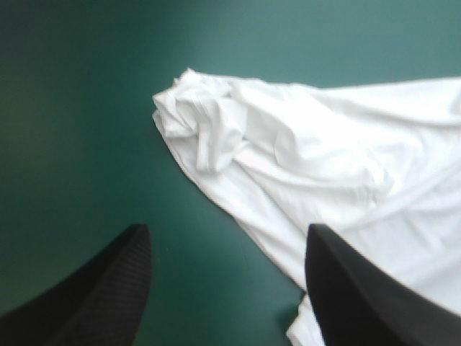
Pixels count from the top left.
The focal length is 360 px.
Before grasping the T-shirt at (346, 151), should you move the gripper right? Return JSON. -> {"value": true}
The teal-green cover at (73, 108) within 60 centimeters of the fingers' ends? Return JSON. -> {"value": true}
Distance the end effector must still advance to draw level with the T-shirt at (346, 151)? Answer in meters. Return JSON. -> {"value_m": 0.259}
